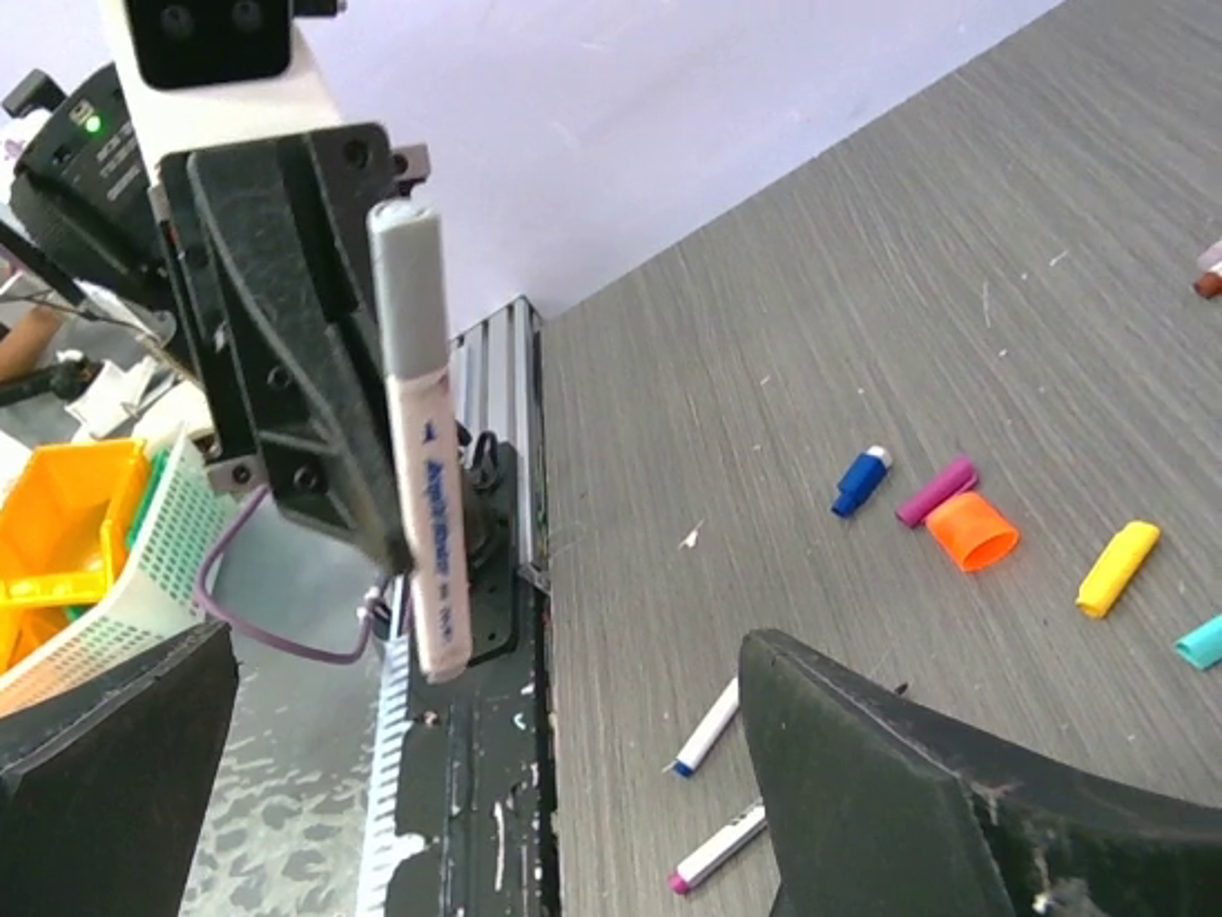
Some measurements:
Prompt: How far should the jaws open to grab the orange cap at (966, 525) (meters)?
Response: approximately 0.034 m

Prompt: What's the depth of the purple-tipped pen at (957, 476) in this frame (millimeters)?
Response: approximately 415 mm

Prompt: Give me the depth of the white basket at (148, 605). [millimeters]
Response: approximately 777 mm

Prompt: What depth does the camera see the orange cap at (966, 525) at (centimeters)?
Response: approximately 39.0 cm

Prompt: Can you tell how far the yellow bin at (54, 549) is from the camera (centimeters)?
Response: approximately 86.8 cm

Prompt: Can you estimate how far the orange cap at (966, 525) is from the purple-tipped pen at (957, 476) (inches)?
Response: approximately 1.4 in

